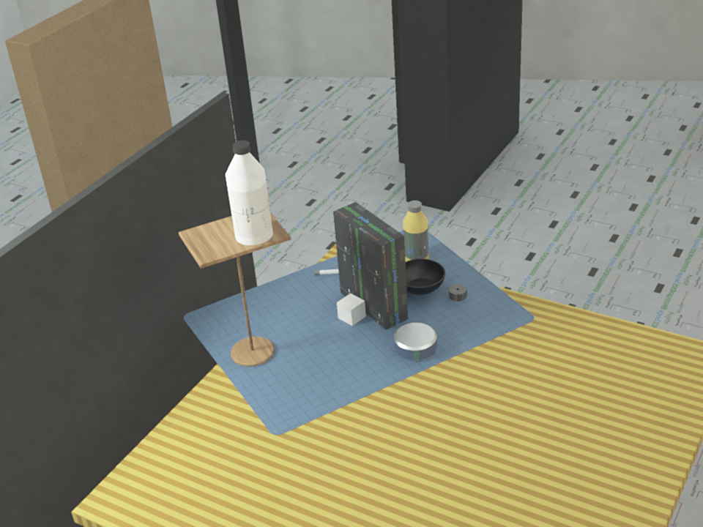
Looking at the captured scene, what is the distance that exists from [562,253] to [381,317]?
6.396ft

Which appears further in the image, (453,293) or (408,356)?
(453,293)

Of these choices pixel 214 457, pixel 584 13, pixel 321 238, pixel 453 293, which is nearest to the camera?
pixel 214 457

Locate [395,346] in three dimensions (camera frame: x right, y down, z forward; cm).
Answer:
(8.6, 16.4, 204.8)

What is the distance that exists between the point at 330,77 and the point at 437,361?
352.0cm

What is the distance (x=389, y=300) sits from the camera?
2.084 metres

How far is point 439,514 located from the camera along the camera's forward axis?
1715 mm

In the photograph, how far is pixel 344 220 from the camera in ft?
6.855

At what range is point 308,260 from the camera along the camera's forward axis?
398.9cm

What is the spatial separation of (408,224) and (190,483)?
759 millimetres

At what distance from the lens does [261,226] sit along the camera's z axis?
1874 millimetres

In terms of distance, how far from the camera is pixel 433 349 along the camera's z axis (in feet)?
6.678

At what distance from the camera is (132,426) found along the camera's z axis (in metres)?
2.305

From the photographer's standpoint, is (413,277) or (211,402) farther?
(413,277)

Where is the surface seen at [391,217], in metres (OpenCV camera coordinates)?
(0.162, -0.185, 4.202)

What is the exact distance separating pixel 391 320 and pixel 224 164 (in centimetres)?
57.1

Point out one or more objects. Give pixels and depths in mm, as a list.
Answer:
- can [415,342]: 2027 mm
- bottle [248,197]: 1832 mm

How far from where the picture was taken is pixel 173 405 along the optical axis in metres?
2.431
